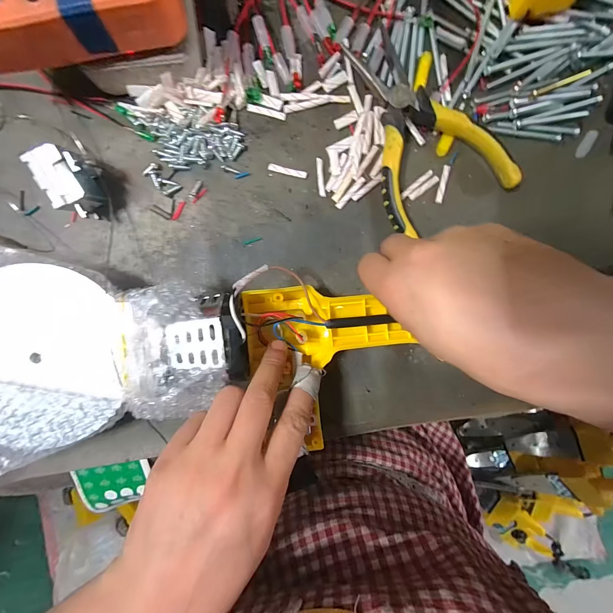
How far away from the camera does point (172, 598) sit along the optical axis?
5.20 inches

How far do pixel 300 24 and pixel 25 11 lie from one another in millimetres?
162

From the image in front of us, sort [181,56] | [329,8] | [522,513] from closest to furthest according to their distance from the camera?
[181,56] → [329,8] → [522,513]

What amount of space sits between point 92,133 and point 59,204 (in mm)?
64

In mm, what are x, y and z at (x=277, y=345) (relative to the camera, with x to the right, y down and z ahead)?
(-20, 27, 205)

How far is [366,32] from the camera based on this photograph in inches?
8.34

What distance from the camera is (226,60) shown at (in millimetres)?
205

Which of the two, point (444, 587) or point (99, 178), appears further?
point (99, 178)

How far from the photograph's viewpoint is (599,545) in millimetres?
1014

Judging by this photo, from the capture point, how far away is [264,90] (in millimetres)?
214

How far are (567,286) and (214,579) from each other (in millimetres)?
196

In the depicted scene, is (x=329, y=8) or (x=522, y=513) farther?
(x=522, y=513)

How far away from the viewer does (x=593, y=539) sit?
1.025m

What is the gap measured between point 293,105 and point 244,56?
0.046 metres

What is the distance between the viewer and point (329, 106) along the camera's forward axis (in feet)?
0.716

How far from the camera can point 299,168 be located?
219 mm

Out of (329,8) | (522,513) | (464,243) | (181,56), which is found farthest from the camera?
(522,513)

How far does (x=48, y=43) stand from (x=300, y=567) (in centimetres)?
35.8

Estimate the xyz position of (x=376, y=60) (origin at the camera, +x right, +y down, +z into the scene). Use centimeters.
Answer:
(5.1, -18.1, 21.4)

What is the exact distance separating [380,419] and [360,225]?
155 mm

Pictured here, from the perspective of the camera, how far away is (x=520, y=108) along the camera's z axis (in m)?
0.214

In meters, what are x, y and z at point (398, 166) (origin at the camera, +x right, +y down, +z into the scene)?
(0.066, -0.100, 0.209)

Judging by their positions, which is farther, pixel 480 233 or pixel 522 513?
pixel 522 513
